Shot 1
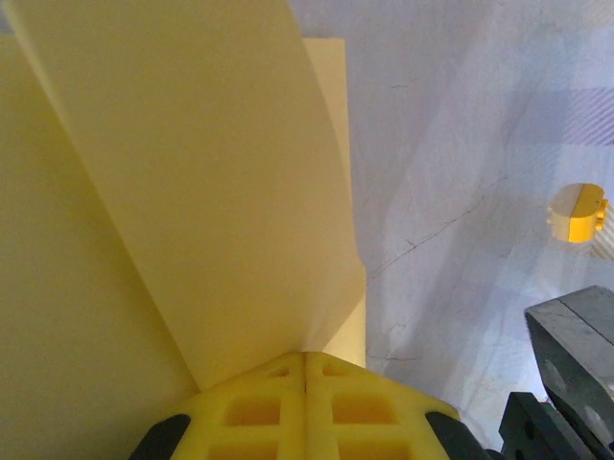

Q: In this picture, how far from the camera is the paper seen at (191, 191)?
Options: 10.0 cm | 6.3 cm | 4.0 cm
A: 6.3 cm
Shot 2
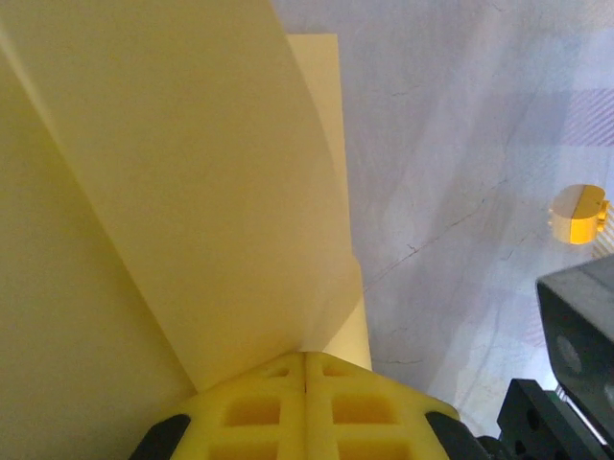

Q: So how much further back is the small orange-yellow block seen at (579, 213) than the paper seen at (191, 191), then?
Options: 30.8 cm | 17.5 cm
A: 30.8 cm
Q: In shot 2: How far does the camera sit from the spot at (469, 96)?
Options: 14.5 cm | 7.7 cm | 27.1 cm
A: 14.5 cm
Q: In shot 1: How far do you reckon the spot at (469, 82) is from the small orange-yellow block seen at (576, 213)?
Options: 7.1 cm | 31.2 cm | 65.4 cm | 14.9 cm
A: 31.2 cm
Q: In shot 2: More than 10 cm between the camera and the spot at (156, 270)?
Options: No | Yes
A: No
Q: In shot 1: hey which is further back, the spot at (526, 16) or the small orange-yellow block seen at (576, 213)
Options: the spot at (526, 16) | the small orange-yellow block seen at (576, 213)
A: the small orange-yellow block seen at (576, 213)
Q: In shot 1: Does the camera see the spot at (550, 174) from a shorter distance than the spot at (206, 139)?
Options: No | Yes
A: No
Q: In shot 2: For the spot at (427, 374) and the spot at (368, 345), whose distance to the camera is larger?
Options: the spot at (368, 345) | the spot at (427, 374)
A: the spot at (427, 374)
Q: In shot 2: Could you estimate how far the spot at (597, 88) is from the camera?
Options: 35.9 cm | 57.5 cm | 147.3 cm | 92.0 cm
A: 35.9 cm
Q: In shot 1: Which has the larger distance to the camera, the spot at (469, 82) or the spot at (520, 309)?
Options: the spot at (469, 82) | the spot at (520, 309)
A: the spot at (520, 309)
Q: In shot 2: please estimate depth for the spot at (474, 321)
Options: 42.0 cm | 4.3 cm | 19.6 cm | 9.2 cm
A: 19.6 cm
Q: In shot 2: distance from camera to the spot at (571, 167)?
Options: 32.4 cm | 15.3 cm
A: 32.4 cm
